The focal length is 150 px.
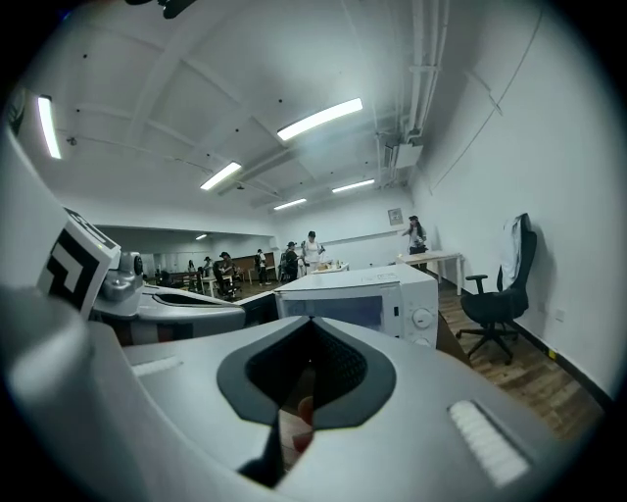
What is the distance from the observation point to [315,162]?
11.450ft

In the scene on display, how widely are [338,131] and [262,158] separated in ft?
6.11

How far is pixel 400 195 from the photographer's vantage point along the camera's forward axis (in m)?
4.32

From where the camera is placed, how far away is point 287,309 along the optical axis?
1.425 feet

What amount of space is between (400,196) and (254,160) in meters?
4.45

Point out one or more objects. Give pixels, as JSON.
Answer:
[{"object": "microwave", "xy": [376, 294]}]

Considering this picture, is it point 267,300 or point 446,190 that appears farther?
point 446,190

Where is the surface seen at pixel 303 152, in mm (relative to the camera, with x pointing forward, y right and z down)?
(2889, -247, -2051)

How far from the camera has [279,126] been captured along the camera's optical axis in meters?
2.32

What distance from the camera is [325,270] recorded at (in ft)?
9.34

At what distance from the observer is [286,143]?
2718 mm

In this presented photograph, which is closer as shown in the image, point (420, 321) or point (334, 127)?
point (420, 321)

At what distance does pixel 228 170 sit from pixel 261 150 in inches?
41.69

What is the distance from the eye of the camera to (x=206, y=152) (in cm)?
250.2

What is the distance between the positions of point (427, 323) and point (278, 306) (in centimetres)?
38.9

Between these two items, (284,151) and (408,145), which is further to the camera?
(284,151)

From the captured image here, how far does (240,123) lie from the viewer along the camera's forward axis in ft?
6.75

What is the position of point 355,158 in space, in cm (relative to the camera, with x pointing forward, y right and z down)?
(341.1, 104.1, -228.3)
